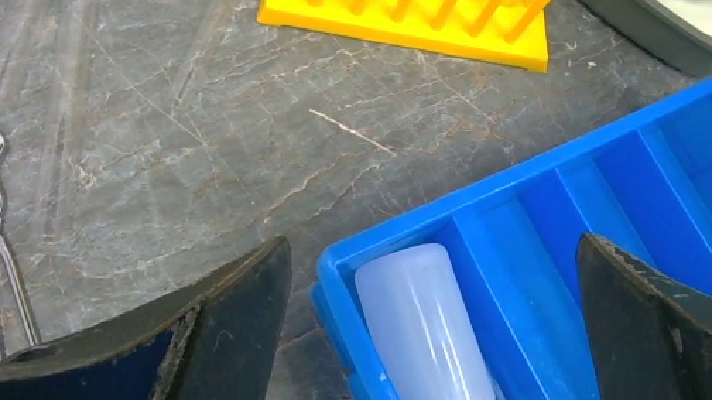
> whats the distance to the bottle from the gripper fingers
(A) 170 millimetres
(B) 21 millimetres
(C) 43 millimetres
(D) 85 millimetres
(A) 170 millimetres
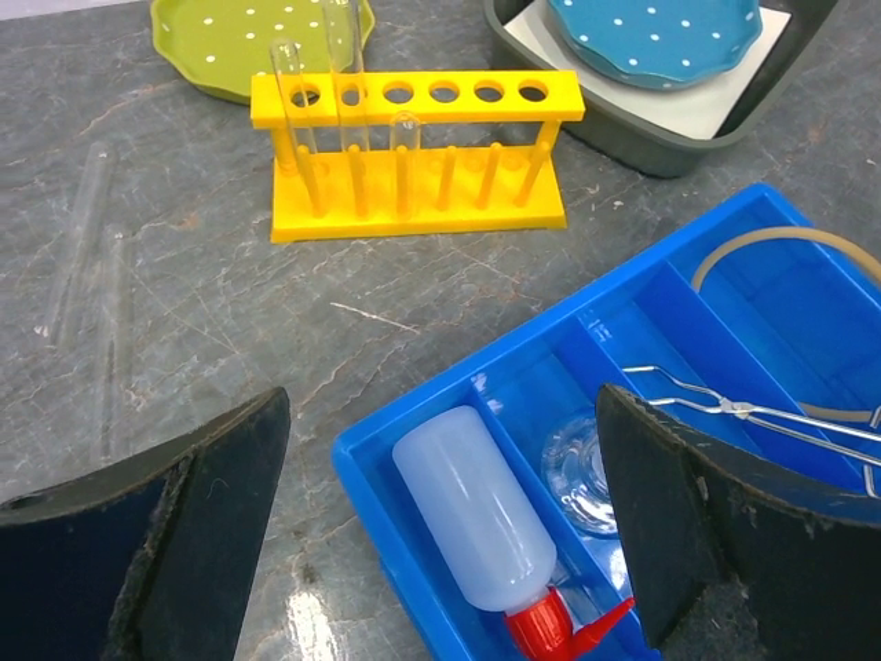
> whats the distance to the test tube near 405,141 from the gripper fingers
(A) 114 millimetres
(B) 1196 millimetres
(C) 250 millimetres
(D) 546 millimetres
(C) 250 millimetres
